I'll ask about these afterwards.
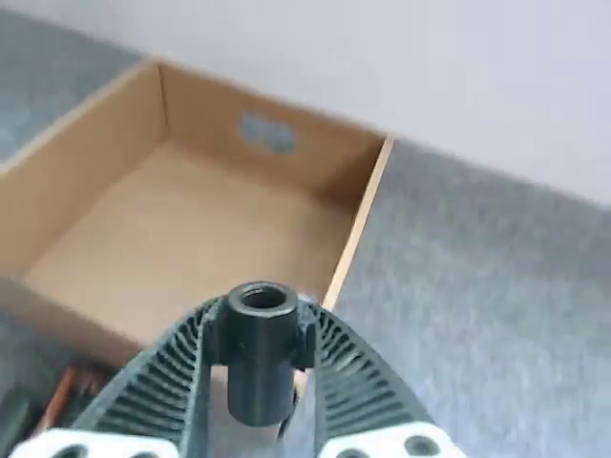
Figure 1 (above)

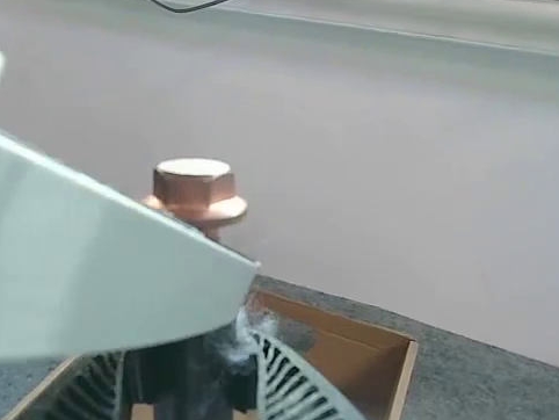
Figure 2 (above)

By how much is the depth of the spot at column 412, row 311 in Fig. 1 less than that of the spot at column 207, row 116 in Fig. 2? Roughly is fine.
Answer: 18 centimeters
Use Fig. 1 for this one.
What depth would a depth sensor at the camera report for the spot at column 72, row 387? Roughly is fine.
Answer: About 22 centimeters
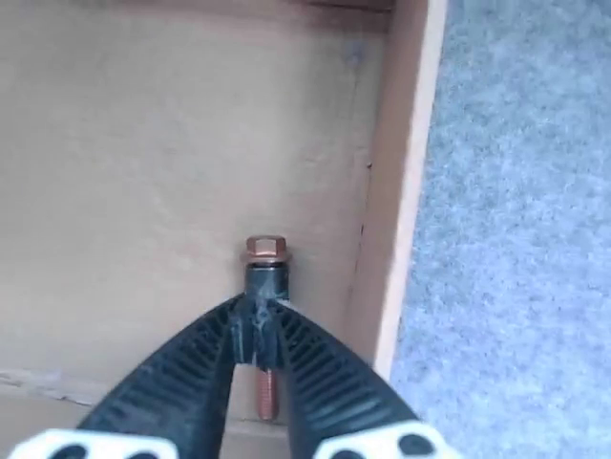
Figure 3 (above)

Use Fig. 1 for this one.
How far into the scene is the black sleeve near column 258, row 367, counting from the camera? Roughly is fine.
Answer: About 11 centimeters
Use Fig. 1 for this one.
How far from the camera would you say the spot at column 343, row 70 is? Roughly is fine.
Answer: About 39 centimeters
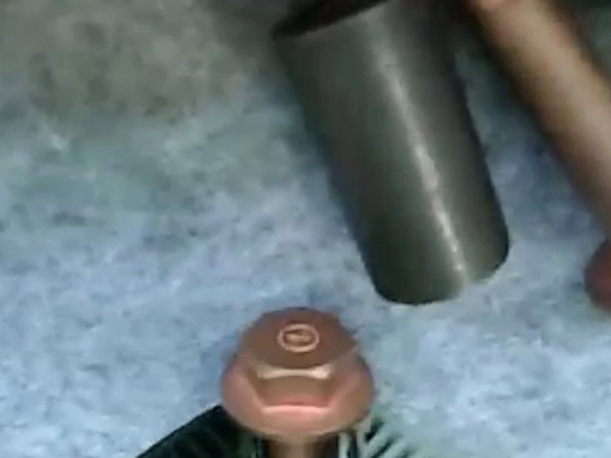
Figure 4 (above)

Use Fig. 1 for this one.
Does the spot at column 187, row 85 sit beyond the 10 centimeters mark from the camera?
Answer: Yes
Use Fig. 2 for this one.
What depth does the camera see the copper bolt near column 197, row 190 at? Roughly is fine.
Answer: About 10 centimeters
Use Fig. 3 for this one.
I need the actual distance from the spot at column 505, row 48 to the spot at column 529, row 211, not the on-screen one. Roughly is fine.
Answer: About 7 centimeters
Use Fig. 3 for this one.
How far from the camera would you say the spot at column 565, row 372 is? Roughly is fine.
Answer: About 18 centimeters
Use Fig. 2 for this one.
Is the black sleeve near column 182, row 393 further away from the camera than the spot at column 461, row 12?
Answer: No
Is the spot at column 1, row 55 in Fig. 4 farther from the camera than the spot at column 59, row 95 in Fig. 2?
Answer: No
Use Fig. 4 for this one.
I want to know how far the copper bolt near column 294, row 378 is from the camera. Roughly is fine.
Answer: About 10 centimeters
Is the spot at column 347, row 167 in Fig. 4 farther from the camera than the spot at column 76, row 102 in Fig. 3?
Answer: No
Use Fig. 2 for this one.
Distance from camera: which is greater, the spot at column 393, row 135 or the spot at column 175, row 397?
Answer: The spot at column 393, row 135
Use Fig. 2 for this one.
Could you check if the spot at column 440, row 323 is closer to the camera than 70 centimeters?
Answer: Yes
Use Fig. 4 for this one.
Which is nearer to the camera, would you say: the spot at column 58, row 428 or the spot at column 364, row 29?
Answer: The spot at column 364, row 29
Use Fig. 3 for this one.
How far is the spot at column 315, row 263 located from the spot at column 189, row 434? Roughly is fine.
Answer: About 11 centimeters
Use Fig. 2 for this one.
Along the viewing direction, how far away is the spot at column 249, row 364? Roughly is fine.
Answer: About 11 centimeters
